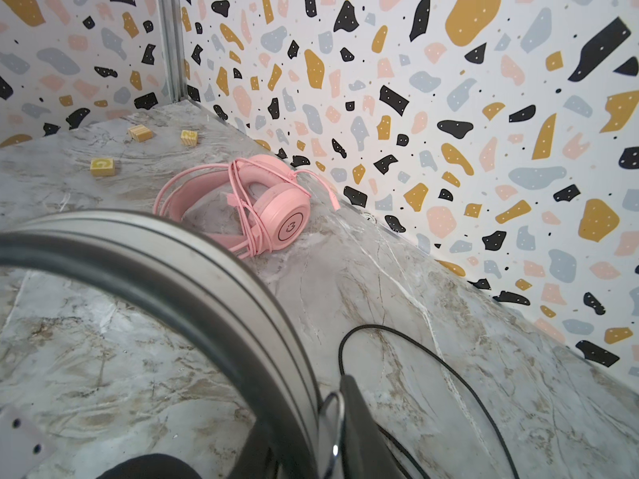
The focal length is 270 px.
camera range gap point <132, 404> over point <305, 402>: 19.7 centimetres
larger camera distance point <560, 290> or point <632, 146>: point <560, 290>
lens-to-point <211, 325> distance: 5.6 centimetres
